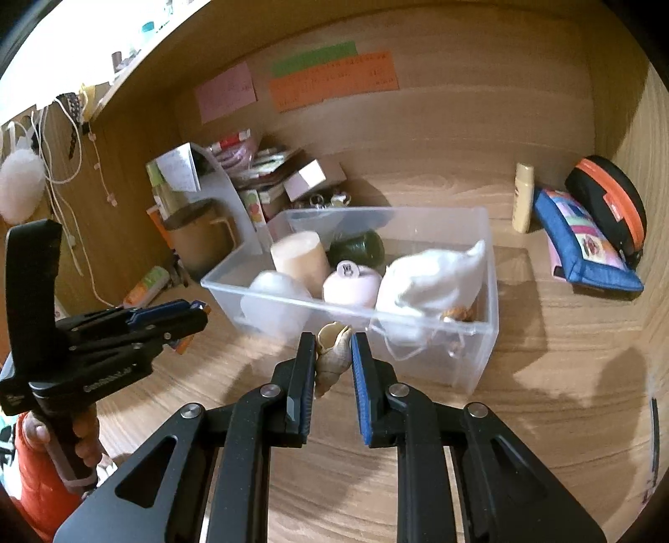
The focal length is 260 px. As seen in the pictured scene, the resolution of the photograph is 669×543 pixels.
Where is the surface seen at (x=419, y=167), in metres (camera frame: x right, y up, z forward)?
(0.136, 0.169, 0.354)

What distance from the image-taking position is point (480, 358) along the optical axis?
13.5 cm

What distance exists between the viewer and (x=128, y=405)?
0.209m

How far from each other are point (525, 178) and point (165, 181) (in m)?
0.554

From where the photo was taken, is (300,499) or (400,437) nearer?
(400,437)

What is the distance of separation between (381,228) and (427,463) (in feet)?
0.892

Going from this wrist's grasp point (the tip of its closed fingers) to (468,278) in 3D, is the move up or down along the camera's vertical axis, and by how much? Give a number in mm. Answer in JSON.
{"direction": "up", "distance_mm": 36}

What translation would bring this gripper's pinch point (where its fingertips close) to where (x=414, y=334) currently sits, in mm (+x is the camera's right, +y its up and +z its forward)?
(52, 1, 25)

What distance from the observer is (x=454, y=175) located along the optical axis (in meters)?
0.338

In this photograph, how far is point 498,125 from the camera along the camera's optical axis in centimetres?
26.1

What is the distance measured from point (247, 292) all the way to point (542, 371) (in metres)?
0.260

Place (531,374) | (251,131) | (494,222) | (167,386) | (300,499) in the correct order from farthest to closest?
(251,131) → (494,222) → (167,386) → (531,374) → (300,499)

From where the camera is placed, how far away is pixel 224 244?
1.256 feet

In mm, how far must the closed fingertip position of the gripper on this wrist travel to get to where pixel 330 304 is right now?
45

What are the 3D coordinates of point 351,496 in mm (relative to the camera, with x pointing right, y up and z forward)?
(14, -143, 123)

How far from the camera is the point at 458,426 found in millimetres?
62

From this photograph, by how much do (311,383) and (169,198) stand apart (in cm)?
43.2

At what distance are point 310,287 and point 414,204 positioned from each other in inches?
9.55

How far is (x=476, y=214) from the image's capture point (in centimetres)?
22.9

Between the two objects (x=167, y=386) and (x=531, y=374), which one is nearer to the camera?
(x=531, y=374)

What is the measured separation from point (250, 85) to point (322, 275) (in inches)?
14.55

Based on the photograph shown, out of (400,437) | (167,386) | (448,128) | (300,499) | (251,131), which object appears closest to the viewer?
(400,437)

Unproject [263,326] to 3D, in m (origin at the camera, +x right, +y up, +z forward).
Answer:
(-0.065, -0.046, 0.242)

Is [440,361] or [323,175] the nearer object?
[440,361]

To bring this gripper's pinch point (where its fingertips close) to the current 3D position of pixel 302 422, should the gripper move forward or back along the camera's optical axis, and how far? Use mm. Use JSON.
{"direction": "back", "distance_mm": 60}

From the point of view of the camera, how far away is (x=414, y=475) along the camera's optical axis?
44mm

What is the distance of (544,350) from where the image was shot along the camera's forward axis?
16.3cm
